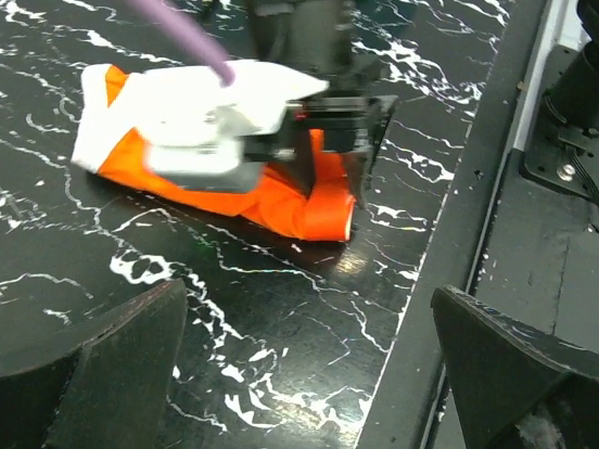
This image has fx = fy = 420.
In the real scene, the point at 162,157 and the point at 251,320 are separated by 15.5 cm, point to point.
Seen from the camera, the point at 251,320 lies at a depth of 28.5 cm.
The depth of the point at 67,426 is 7.8 cm.
